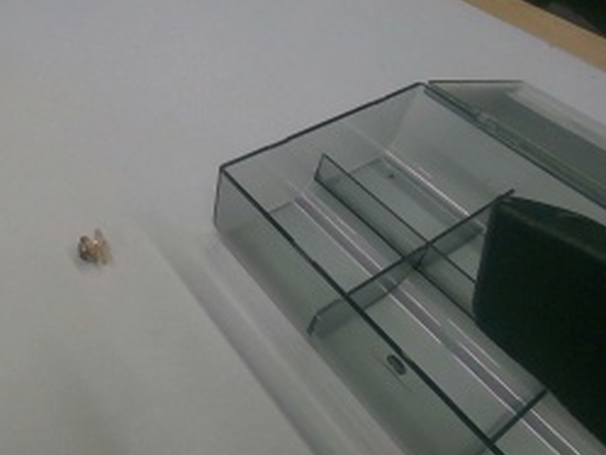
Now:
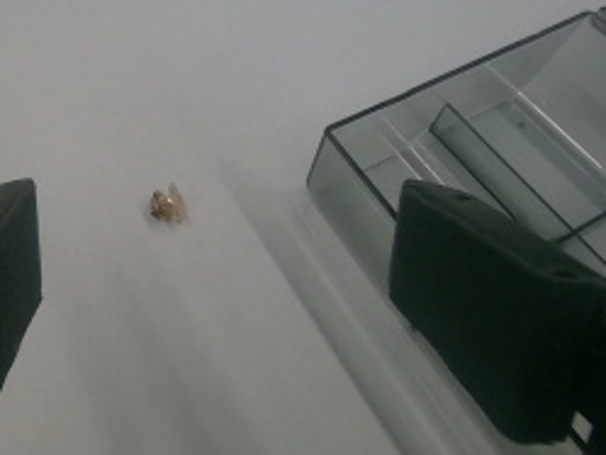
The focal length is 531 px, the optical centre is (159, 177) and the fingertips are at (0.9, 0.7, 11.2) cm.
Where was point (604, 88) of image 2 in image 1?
[453, 150]
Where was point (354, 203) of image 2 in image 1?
[261, 241]
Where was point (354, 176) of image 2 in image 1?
[258, 215]
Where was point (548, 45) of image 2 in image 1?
[394, 108]
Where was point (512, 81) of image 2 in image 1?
[376, 140]
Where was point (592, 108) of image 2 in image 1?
[450, 166]
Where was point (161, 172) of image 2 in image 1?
[87, 223]
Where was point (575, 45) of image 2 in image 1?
[419, 112]
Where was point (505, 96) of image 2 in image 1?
[374, 153]
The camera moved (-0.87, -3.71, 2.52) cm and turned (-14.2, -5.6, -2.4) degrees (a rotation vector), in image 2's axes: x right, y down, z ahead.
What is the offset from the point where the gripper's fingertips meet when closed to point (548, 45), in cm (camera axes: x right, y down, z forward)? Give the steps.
Match in image 1: (394, 108)
Lens distortion: small
With the camera's turn undone = (394, 108) rotated by (14.2, 5.6, 2.4) degrees = (484, -28)
Disparity in y = -28 - 45 = -73 px
Pixels from centre = -28 - 177 = -205 px
Depth = (focal length * move down - pixels from centre * move ahead) / disparity = (531 * (-3.71) - (-205) * 2.52) / (-73) = (-1970.01 - (-516.6)) / (-73) = -1453.41 / (-73) = 19.9 cm
Right of the camera: about 14.8 cm
Down from the camera: about -5.0 cm
From the fingertips = (right, down, depth) - fingertips = (14.8, -5.0, 19.9) - (0.9, 0.7, 11.2) = (13.9, -5.7, 8.7) cm
Between the fingers? no
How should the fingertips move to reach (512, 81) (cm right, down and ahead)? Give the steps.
Match in image 1: (376, 140)
Lens distortion: small
With the camera's turn undone = (376, 140) rotated by (14.2, 5.6, 2.4) degrees = (457, 9)
Disparity in y = 9 - 81 = -72 px
Pixels from centre = 9 - 177 = -168 px
Depth = (focal length * move down - pixels from centre * move ahead) / disparity = (531 * (-3.71) - (-168) * 2.52) / (-72) = (-1970.01 - (-423.36)) / (-72) = -1546.65 / (-72) = 21.5 cm
Right of the camera = (x - centre x) * depth / focal length = (512 - 159) * 21.5 / 531 = 14.3 cm
Down from the camera = (y - centre y) * depth / focal length = (81 - 177) * 21.5 / 531 = -3.9 cm
From the fingertips = (right, down, depth) - fingertips = (14.3, -3.9, 21.5) - (0.9, 0.7, 11.2) = (13.4, -4.6, 10.3) cm
Between the fingers? no
